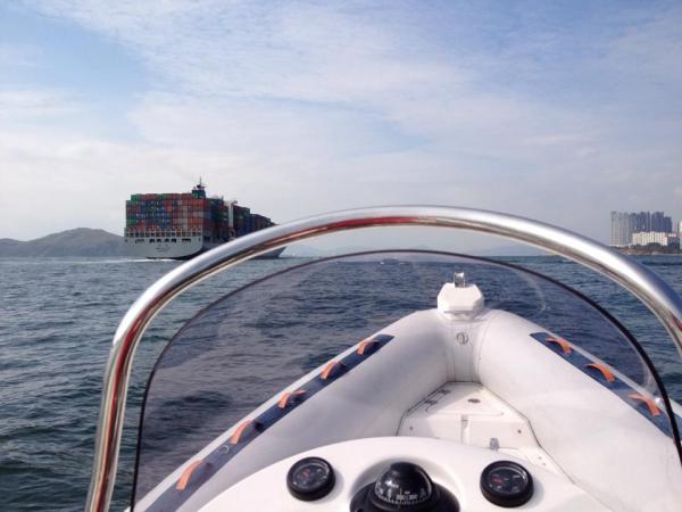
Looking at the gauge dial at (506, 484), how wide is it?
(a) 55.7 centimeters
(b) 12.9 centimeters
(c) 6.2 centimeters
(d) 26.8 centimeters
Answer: c
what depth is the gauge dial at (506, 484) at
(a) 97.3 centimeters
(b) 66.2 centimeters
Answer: a
